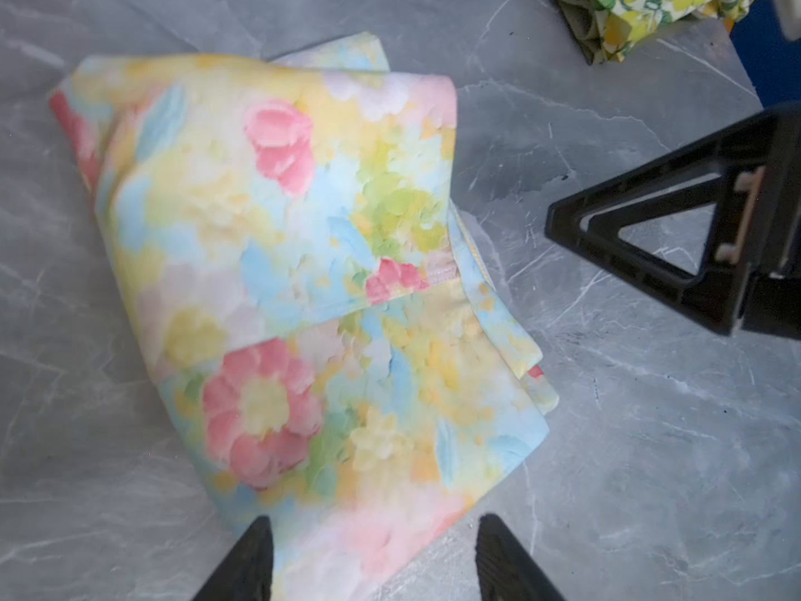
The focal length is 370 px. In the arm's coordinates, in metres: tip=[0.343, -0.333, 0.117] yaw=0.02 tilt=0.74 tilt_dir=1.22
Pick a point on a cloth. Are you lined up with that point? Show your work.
Cloth: at (341, 359)
Where the gripper would land if lowered vertically: (333, 488)
Error right in the picture ~ 0.005 m
Error up in the picture ~ 0.051 m
Picture right, in the arm's axes = (cos(yaw), sin(yaw)) = (cos(0.02), sin(0.02)) = (1.000, 0.020)
Picture up, in the arm's axes = (-sin(yaw), cos(yaw)) = (-0.020, 1.000)
Move = error right * picture right + error up * picture up = 0.005 * (1.000, 0.020) + 0.051 * (-0.020, 1.000) = (0.004, 0.051) m
New position = tip + move = (0.343, -0.333) + (0.004, 0.051) = (0.347, -0.282) m
Distance to move = sqrt(0.004**2 + 0.051**2) = 0.051 m
Lined up (within 0.02 m)? 0.051 >= 0.02, so no
